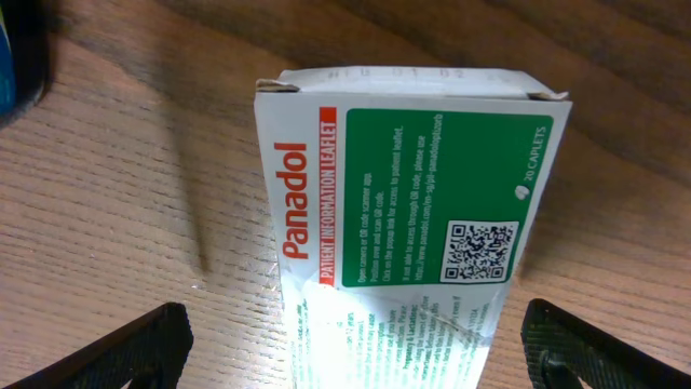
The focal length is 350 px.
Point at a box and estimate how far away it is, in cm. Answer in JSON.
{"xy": [408, 150], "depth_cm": 5.9}
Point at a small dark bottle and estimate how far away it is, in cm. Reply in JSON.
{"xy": [25, 66], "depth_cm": 7.5}
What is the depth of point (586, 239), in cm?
10.1
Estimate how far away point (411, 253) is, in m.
0.07
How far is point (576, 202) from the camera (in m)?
0.10
